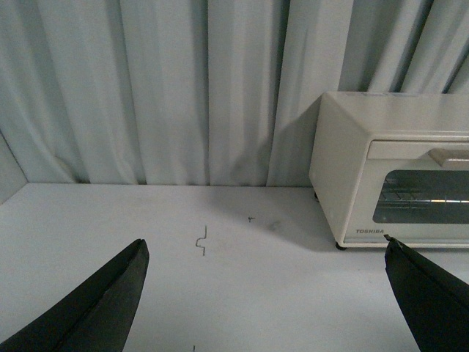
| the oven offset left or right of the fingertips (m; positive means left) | -0.18 |
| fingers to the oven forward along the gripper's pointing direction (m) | 0.24 |
